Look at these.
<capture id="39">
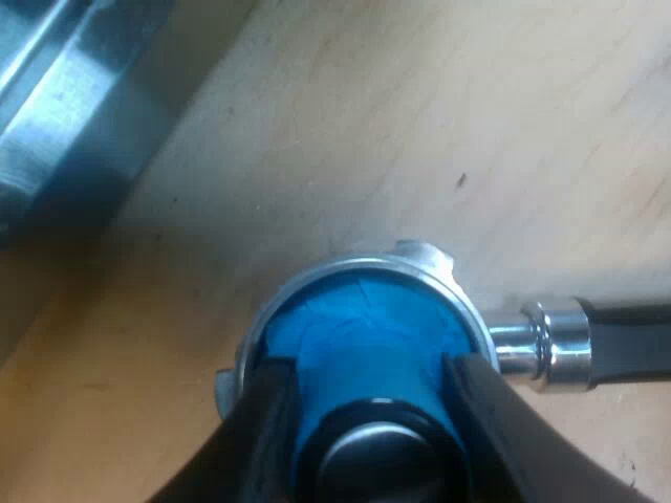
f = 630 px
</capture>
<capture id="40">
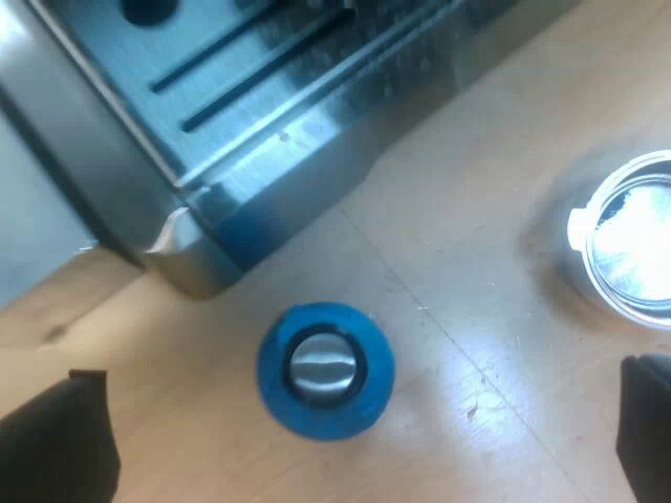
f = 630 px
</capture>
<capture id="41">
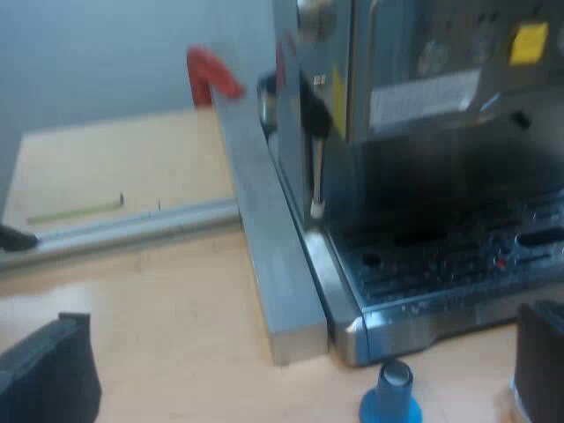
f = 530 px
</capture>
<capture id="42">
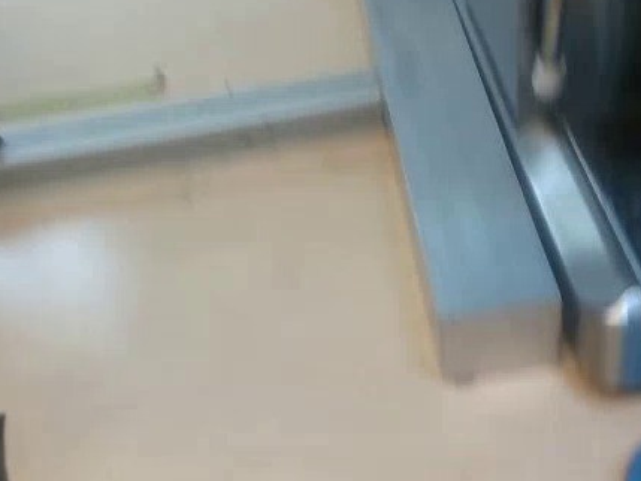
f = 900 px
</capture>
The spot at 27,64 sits 62.7 cm from the camera.
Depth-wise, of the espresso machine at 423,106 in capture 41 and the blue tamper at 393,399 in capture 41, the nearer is the espresso machine.
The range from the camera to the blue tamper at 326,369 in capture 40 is 23.0 cm.
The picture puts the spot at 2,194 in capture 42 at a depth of 53.6 cm.
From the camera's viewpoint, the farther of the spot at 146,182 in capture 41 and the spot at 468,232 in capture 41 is the spot at 146,182 in capture 41.
